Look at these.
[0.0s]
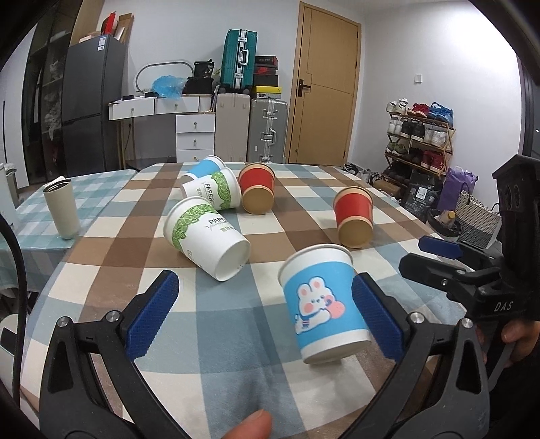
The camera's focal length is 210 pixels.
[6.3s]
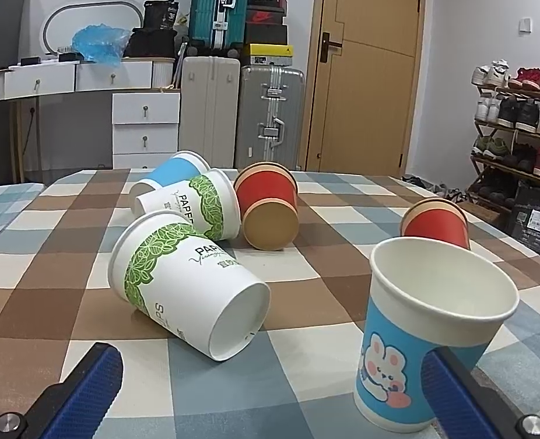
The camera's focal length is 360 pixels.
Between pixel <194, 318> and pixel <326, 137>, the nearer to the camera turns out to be pixel <194, 318>.
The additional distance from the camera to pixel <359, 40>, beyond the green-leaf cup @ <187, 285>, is 2.5 meters.
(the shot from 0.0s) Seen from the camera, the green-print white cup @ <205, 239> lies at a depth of 0.2 meters.
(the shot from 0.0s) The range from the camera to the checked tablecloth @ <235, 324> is 0.2 meters.
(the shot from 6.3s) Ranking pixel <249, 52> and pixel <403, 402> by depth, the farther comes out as pixel <249, 52>.
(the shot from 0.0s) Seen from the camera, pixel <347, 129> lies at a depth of 3.0 meters.
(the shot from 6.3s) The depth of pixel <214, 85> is 2.0 meters.
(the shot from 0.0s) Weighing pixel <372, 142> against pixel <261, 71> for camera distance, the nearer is pixel <261, 71>.
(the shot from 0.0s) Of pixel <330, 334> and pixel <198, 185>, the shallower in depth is pixel <330, 334>.
